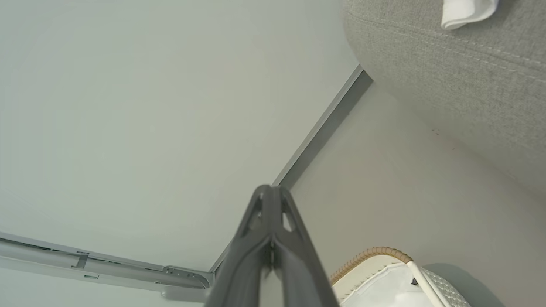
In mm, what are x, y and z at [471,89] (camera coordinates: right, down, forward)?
(144, -46, 215)

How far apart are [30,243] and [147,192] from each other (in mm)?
374

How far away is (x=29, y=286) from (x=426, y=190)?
2.958 feet

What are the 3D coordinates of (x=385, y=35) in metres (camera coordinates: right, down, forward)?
(0.113, -0.118, 0.298)

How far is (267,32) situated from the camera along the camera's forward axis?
63.1cm

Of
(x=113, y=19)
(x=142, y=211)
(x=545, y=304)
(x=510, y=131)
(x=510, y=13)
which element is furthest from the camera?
(x=142, y=211)

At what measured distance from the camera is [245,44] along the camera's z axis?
63.3 centimetres

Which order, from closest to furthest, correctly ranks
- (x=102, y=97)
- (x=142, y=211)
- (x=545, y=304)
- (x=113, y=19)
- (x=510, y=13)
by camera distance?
(x=510, y=13) → (x=545, y=304) → (x=113, y=19) → (x=102, y=97) → (x=142, y=211)

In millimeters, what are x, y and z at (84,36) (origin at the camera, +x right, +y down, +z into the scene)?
(-364, -226, 545)

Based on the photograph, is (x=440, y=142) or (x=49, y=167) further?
(x=49, y=167)

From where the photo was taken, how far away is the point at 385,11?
29.2 centimetres

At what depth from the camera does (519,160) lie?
215 millimetres

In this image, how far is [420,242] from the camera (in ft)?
1.65

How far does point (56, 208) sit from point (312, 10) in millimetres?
800

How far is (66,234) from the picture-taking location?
30.44 inches

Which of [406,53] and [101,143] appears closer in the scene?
[406,53]

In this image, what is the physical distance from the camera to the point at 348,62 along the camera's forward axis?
70.8 cm

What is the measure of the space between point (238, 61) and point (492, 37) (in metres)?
0.53

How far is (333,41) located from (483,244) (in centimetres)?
49.3

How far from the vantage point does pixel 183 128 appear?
69.8 centimetres

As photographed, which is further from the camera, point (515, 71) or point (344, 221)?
point (344, 221)

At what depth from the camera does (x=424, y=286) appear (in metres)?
0.31

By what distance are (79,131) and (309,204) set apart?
0.60 meters
